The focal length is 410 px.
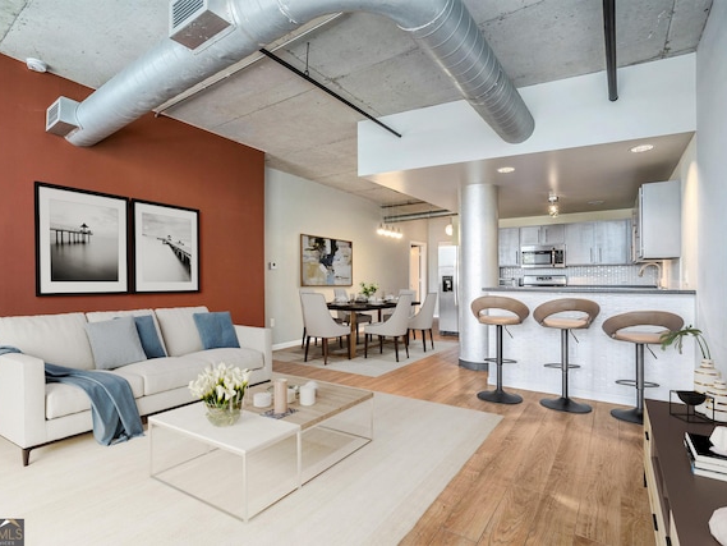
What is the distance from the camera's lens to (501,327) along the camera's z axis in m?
4.26

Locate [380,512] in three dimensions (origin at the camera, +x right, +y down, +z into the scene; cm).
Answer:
(8, 121, 210)

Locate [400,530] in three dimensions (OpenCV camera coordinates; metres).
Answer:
(0.17, 1.21, 1.96)

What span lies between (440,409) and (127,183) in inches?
153

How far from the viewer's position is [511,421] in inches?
137

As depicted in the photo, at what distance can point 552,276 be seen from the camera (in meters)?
7.85

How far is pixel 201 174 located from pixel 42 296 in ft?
7.25

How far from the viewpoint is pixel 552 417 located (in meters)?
3.58

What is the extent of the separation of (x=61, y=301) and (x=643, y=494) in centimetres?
471

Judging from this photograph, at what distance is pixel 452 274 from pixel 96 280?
7.27 m

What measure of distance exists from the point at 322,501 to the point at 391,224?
322 inches

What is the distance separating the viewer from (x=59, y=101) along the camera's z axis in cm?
350

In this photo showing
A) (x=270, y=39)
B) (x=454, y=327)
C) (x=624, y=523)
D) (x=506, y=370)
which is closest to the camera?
(x=624, y=523)

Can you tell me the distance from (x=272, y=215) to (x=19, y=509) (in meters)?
5.24

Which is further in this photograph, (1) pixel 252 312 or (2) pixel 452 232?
(2) pixel 452 232

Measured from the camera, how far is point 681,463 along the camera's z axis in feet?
5.30

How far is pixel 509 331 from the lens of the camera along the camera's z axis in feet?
15.0

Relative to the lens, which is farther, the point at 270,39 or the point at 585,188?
the point at 585,188

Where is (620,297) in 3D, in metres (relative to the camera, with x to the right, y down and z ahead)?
(2.48, 0.23, 4.07)

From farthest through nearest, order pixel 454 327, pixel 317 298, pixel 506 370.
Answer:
pixel 454 327 → pixel 317 298 → pixel 506 370

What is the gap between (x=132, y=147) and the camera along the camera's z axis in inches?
170

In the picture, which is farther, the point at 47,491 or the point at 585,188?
the point at 585,188

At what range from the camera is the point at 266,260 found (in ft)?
22.0
